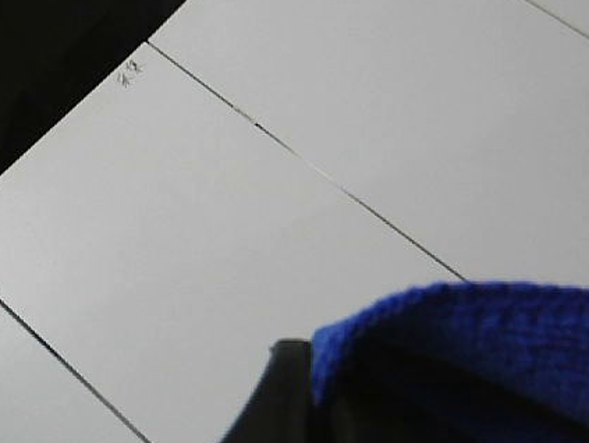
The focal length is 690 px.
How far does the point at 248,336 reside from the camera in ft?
2.767

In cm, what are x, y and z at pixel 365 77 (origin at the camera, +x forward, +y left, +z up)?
(95.4, -9.9, 20.2)

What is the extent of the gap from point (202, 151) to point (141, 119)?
10.4 cm

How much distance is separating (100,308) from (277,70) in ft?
1.320

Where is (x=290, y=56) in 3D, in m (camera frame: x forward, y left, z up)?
(0.976, 0.006, 0.236)

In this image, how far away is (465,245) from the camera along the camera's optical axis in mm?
859

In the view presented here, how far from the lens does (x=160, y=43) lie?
100.3 cm

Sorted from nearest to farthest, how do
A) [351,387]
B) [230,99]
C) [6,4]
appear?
1. [351,387]
2. [230,99]
3. [6,4]

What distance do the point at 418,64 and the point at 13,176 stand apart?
0.578m

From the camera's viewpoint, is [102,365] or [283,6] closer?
[102,365]

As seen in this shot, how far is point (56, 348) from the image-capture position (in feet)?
2.835

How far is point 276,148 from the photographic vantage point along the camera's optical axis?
0.929 metres

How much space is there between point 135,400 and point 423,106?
20.83 inches

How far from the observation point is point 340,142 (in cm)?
92.4

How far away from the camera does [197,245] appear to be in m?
0.890

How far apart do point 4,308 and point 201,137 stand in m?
0.333

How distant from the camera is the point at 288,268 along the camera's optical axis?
0.869 m

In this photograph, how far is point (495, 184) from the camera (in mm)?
883

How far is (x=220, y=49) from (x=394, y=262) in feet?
1.319

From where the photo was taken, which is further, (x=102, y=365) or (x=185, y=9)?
(x=185, y=9)

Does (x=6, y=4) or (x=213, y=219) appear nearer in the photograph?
(x=213, y=219)

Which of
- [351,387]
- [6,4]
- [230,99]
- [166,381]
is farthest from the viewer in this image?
[6,4]

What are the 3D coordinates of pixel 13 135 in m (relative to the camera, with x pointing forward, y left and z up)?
(2.762, 1.112, 0.340)
